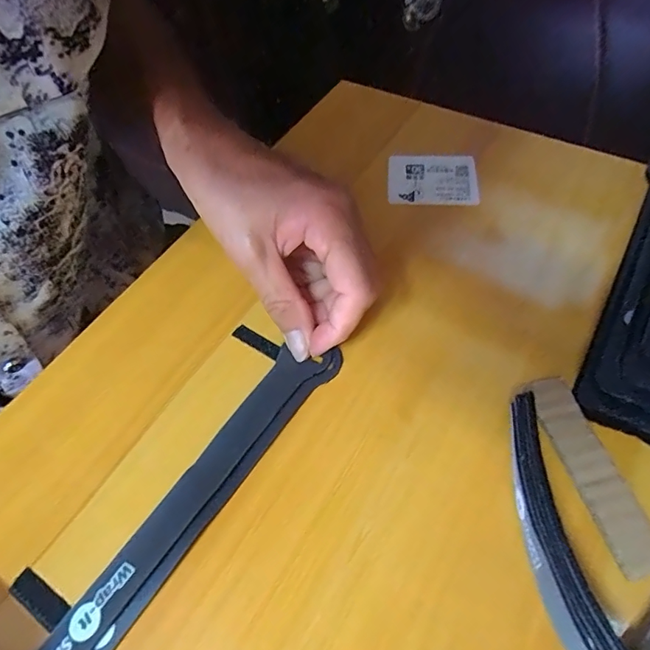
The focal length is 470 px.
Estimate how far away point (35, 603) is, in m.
0.191
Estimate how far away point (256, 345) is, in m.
0.253
